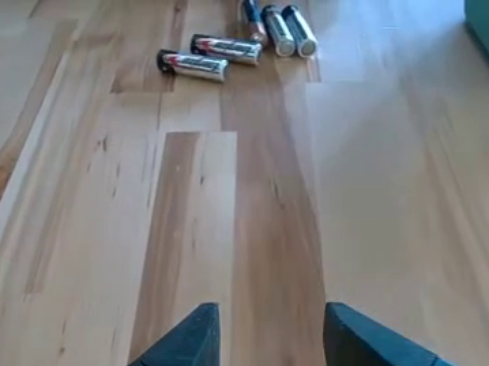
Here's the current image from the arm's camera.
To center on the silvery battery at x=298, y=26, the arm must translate right.
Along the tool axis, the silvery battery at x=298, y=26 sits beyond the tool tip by 0.252 meters.
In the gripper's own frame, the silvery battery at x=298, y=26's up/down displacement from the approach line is 0.091 meters up.
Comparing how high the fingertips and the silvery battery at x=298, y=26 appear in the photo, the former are lower.
